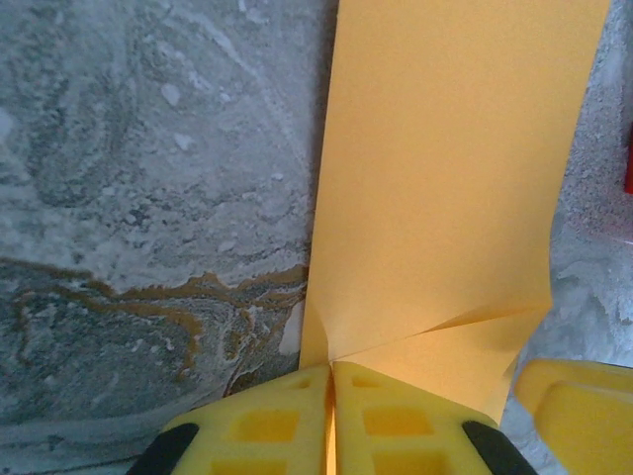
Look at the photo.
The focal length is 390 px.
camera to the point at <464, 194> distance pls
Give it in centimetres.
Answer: 10.1 cm.
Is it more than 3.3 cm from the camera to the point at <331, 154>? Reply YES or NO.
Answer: YES.
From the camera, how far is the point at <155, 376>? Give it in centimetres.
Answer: About 6.8 cm.
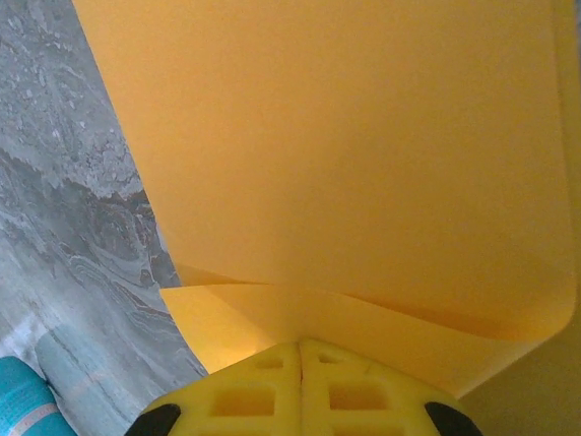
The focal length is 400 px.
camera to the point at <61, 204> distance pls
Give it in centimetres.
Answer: 16.2 cm.
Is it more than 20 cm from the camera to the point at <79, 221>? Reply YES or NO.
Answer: NO.
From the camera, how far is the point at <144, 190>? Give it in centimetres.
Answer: About 11.4 cm.
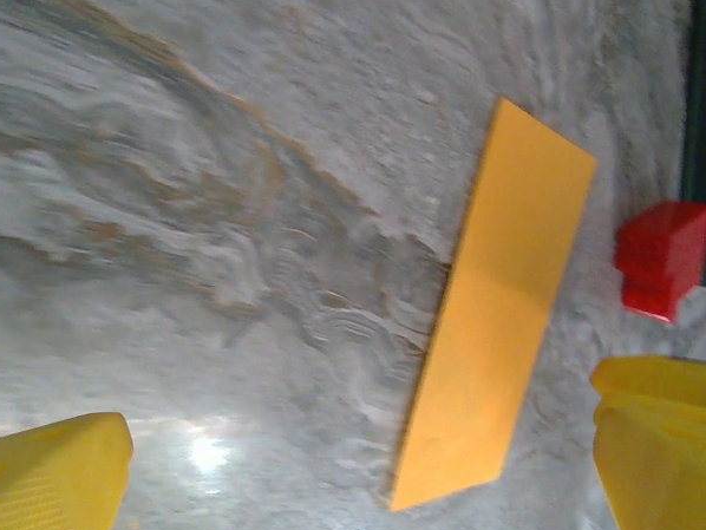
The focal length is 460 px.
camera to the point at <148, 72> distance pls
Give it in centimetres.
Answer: 11.6 cm.
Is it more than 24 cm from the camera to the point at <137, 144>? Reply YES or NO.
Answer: NO.
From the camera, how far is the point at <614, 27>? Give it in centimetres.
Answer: About 24.8 cm.
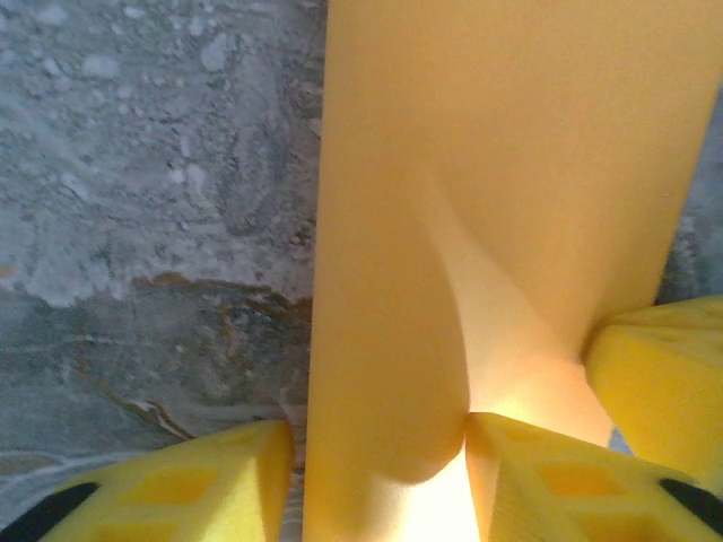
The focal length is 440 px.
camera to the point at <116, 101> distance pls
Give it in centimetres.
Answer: 6.3 cm.
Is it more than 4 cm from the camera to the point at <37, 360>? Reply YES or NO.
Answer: YES.
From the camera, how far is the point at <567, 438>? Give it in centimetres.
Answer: About 7.5 cm.
